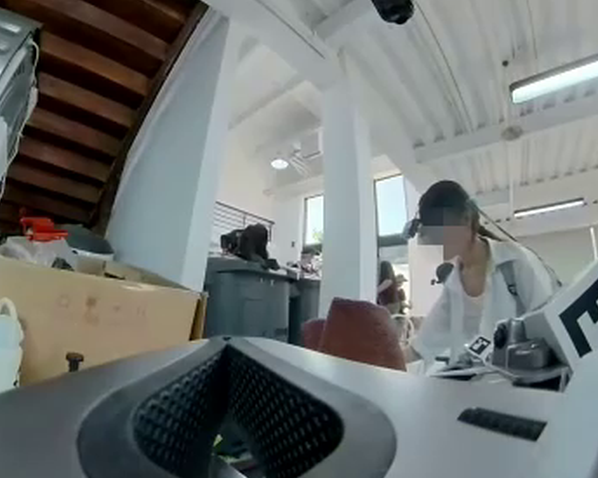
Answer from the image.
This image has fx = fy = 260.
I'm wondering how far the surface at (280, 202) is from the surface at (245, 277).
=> approximately 2471 mm
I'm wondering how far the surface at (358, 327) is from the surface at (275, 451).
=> approximately 107 mm
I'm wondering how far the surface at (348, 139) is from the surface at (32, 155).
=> approximately 2367 mm
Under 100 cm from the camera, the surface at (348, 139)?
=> no
